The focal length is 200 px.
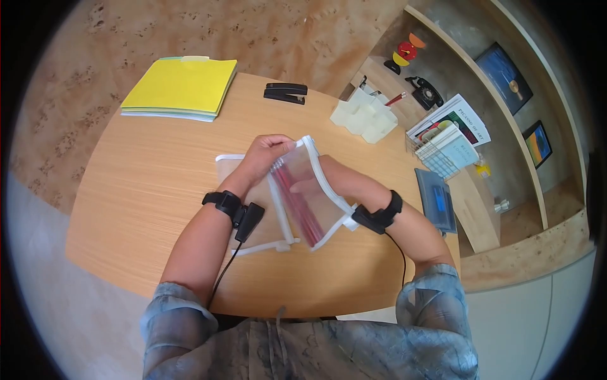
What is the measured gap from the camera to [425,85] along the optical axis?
85.6cm

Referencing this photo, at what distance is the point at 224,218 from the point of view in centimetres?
29.0

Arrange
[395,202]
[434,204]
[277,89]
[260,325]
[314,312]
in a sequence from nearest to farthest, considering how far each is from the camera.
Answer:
[260,325] → [395,202] → [314,312] → [277,89] → [434,204]

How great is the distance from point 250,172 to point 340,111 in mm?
334

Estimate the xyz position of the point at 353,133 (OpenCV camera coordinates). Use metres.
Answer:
(0.144, -0.189, 0.544)

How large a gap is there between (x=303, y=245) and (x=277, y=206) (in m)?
0.093

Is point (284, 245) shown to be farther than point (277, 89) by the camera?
No

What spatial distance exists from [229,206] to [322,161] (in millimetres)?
175

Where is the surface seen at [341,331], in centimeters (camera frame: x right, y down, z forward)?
(5.6, 20.9, 24.8)

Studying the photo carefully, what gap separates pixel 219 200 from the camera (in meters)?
0.290

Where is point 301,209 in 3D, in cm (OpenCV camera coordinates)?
(-0.8, 2.3, 37.5)

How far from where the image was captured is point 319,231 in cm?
38.1

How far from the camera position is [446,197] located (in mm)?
582

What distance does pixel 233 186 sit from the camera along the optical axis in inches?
12.03

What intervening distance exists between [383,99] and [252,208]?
18.76 inches

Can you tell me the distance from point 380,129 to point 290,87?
0.294 m

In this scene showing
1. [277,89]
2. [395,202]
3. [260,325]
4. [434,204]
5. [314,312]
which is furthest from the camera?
[434,204]

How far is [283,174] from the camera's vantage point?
0.386 m

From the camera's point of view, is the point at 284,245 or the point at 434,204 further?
the point at 434,204

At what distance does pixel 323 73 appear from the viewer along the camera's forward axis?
1.141 m

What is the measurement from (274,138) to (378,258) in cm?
35.0

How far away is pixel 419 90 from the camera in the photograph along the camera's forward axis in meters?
0.853

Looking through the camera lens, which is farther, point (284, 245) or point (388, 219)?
point (284, 245)
